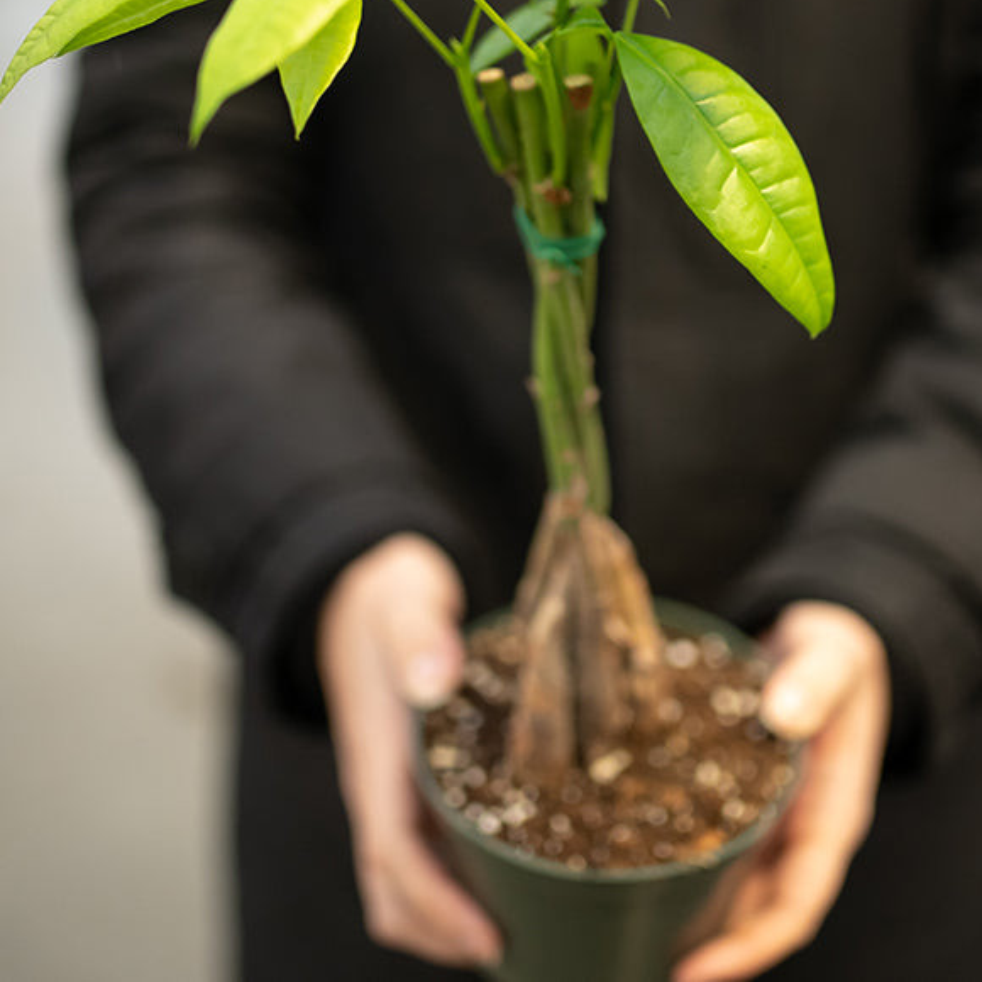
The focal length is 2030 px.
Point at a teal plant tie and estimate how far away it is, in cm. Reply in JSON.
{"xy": [559, 244], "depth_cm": 68.1}
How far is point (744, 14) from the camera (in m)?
0.948
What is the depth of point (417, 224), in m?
1.022
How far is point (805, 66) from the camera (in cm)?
96.5
